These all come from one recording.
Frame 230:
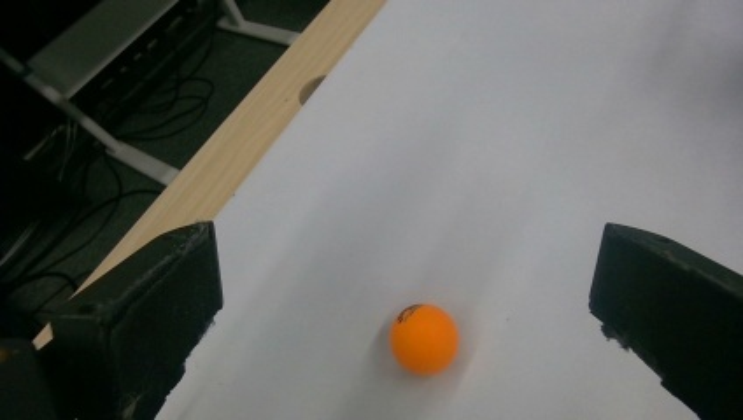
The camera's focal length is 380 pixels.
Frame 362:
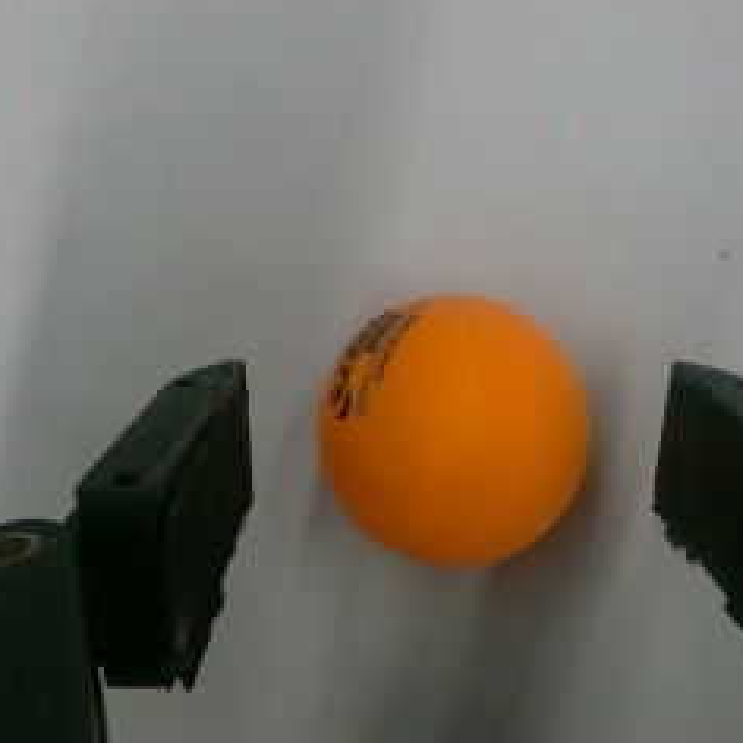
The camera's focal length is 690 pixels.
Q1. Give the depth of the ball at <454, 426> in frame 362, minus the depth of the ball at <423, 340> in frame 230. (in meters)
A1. -0.122 m.

